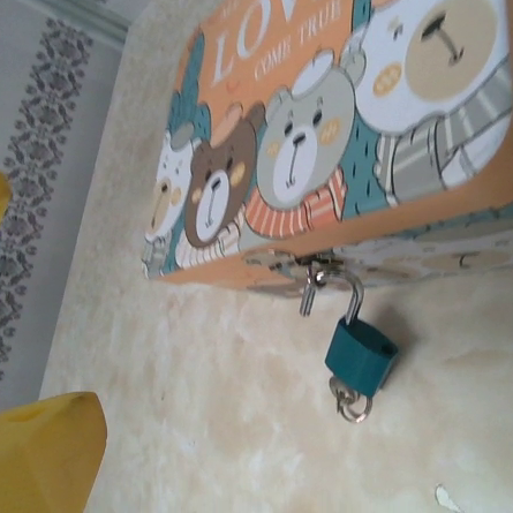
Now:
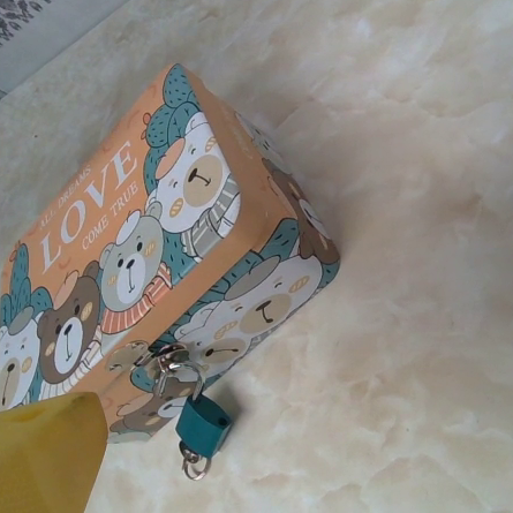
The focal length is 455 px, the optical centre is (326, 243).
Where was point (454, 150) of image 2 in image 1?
out of view
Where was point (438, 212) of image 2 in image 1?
out of view
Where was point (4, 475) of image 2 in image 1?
on the gripper
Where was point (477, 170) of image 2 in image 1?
out of view
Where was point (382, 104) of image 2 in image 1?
out of view
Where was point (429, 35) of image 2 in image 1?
out of view
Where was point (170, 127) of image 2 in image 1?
out of view
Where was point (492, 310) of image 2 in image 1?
out of view
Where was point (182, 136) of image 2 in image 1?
out of view
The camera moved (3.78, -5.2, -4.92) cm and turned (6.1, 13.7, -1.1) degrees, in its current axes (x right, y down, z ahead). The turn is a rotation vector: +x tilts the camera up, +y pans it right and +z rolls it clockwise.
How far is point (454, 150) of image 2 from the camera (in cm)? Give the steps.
In image 1: out of view, so can't triangulate
Depth by eye: about 20.6 cm
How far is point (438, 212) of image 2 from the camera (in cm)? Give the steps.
In image 1: out of view, so can't triangulate
Depth by eye: about 20.0 cm
